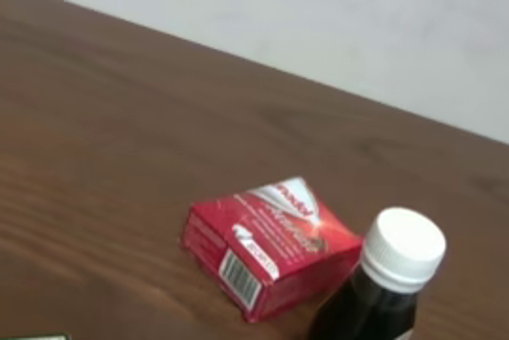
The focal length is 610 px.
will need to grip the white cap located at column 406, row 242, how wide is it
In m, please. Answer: ~0.030 metres
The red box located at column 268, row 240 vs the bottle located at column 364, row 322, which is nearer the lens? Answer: the bottle
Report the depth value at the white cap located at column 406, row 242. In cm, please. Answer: ~24.3 centimetres
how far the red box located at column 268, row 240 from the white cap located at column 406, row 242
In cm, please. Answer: ~10.7 centimetres
